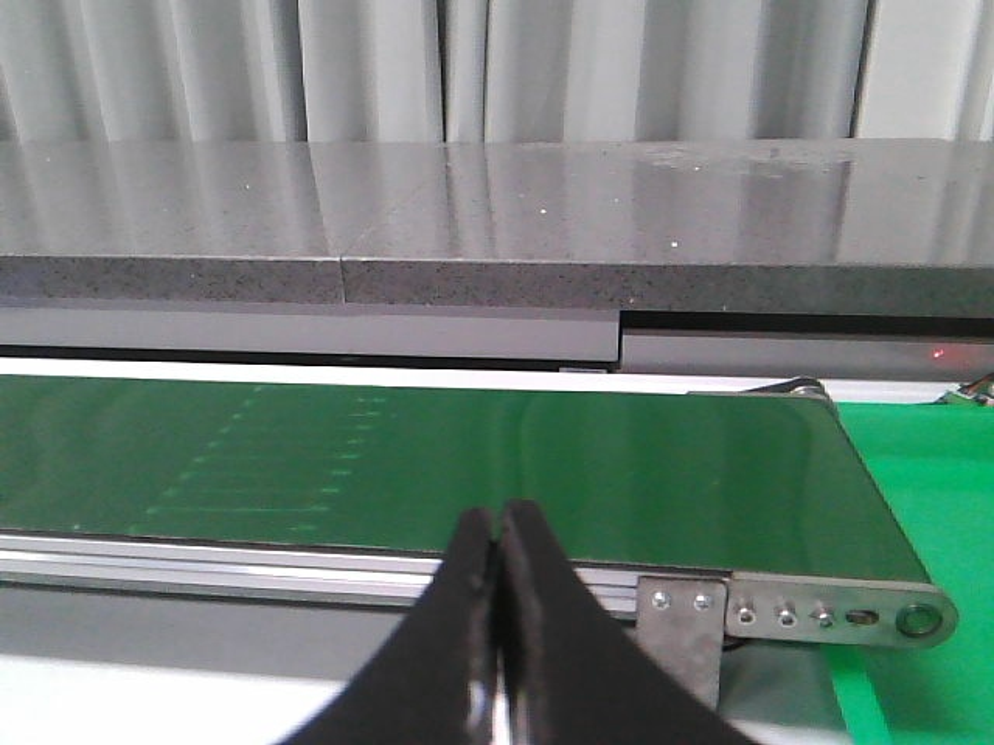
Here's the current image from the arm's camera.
in-plane offset from the gripper's centerline to the metal end bracket near <823, 610>:
Right 121 mm, down 119 mm
TCP advance needed to reach the metal end bracket near <823, 610>:
134 mm
